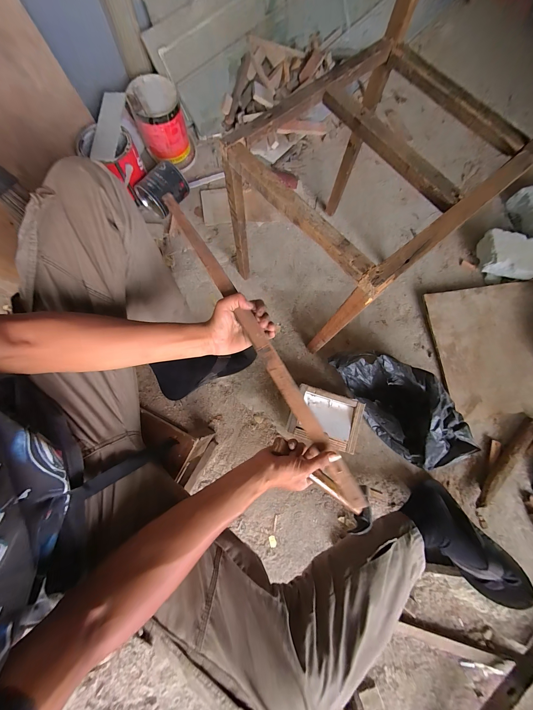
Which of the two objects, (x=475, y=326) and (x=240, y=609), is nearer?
(x=240, y=609)

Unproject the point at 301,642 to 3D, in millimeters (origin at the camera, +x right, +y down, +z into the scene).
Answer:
(47, 389, 343)

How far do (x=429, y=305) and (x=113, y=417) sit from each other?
851 millimetres

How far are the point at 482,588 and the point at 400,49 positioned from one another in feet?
3.532

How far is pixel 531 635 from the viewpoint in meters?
0.596

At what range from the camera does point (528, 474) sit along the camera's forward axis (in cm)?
68.3

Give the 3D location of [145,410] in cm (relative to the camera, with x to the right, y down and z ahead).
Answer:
(-25.2, 11.7, 53.0)

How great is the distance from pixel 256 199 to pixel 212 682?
43.90 inches

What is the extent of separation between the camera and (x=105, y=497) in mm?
355

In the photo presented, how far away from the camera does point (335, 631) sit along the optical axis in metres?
0.378

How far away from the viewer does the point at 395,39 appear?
17.17 inches

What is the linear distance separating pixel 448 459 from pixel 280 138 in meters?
1.130

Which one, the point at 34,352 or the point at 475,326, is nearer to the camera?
the point at 34,352

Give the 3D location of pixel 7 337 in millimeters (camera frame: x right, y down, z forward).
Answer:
(-288, -19, 283)

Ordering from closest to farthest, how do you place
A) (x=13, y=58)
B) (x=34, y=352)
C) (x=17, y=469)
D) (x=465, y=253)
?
(x=17, y=469), (x=34, y=352), (x=13, y=58), (x=465, y=253)

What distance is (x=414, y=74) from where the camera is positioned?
449 millimetres

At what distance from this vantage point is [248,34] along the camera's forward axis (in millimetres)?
871

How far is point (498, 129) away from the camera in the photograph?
1.353 ft

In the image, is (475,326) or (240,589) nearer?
(240,589)

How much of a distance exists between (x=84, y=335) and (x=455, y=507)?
844mm

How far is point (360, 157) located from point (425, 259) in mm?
436

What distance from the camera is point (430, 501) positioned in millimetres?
599

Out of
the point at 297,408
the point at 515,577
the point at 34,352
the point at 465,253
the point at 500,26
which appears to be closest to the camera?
the point at 34,352
